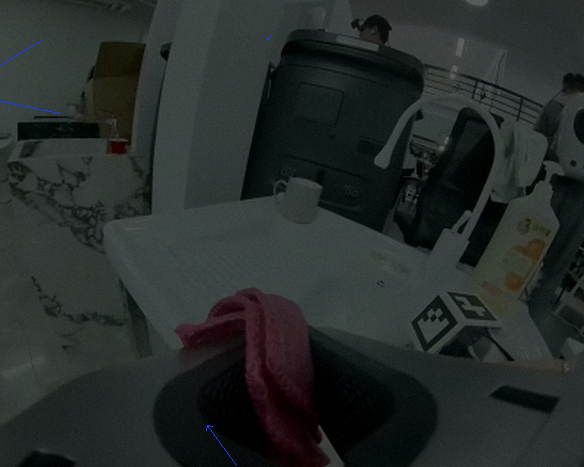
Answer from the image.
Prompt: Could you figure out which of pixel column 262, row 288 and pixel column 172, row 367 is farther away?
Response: pixel column 262, row 288

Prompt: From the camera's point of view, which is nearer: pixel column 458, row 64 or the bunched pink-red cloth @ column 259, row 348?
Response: bunched pink-red cloth @ column 259, row 348

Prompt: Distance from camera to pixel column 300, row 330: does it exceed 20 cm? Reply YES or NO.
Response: NO

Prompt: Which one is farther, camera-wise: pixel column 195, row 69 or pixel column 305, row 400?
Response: pixel column 195, row 69

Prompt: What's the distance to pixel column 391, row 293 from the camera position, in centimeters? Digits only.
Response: 43.2

